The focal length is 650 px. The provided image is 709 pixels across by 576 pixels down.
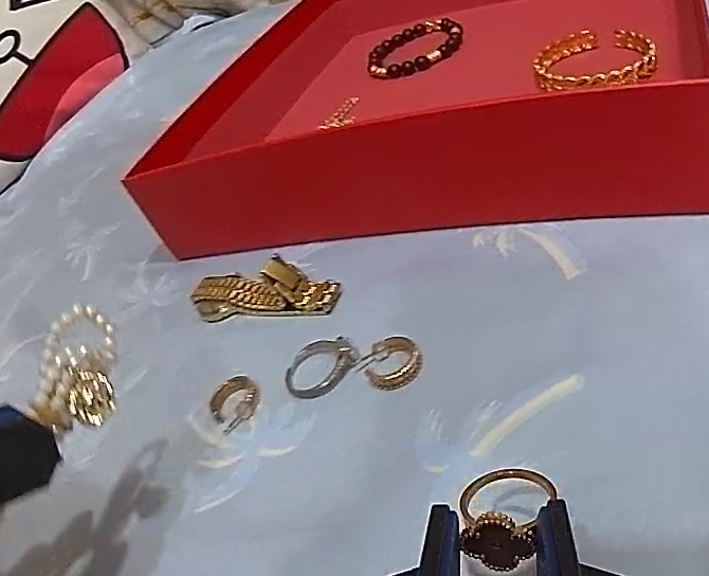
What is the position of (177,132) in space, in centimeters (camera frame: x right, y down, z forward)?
(-8.9, -7.7, 31.1)

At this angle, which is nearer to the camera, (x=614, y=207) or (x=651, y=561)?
(x=651, y=561)

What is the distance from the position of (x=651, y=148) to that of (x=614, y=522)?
0.374ft

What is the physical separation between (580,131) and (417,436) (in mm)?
103

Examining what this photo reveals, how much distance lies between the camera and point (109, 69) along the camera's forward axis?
62.9 centimetres

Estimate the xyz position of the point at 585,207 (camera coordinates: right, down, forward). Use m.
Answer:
(0.076, -0.028, 0.208)

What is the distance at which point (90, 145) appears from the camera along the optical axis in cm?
55.4

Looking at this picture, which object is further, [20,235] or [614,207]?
[20,235]

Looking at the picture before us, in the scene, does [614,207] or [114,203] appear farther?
[114,203]

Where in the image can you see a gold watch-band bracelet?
(265, 295)

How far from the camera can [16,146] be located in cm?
59.2

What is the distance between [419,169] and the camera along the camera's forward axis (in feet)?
0.728

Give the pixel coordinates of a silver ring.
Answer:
[317,366]

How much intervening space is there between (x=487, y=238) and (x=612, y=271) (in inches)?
1.95

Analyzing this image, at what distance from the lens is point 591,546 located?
128mm

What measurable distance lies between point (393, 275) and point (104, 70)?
534mm

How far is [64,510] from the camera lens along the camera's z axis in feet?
0.700

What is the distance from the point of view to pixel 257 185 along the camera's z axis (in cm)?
25.4

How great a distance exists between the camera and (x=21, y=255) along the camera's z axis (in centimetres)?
42.8
